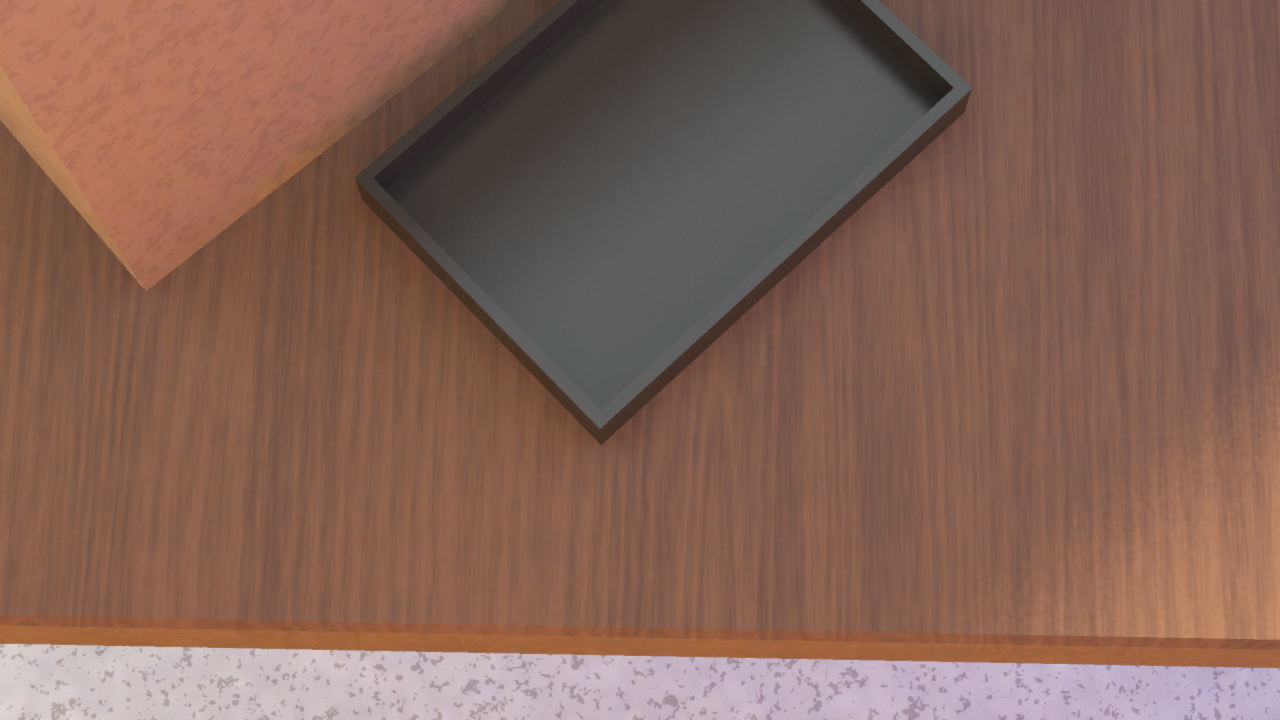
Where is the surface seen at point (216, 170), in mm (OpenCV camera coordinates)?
(-97, -43, 554)

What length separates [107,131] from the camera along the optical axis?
0.501 metres

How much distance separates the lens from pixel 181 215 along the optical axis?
0.560 metres

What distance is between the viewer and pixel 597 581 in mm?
560

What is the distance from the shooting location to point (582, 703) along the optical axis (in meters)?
1.243

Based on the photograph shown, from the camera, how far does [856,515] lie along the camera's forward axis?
22.20 inches

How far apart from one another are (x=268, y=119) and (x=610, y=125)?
8.5 centimetres

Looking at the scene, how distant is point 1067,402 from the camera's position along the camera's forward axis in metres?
0.571

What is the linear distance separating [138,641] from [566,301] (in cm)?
13.0

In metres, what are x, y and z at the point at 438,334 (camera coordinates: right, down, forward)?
(-0.048, -0.006, 0.576)

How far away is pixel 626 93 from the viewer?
1.937ft

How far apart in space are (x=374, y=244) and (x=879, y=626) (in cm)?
15.1

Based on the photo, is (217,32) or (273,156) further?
(273,156)

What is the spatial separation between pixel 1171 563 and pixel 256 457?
0.214 m

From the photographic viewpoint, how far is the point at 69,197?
57.4 centimetres

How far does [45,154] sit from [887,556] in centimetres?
21.0

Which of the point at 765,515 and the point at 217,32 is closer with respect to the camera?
the point at 217,32

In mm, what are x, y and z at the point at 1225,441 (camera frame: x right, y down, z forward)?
(137, 19, 568)

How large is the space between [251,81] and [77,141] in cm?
4.9

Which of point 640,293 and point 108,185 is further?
point 640,293

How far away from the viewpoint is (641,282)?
1.892 feet
